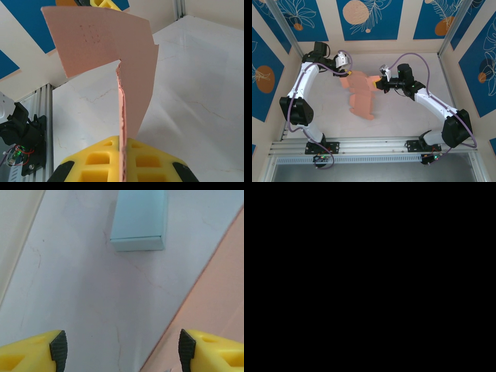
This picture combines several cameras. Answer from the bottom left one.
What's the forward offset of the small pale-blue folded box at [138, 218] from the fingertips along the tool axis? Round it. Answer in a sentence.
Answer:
The gripper's remaining advance to be level with the small pale-blue folded box at [138, 218] is 34 centimetres.
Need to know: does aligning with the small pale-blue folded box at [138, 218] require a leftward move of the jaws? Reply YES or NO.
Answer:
NO.
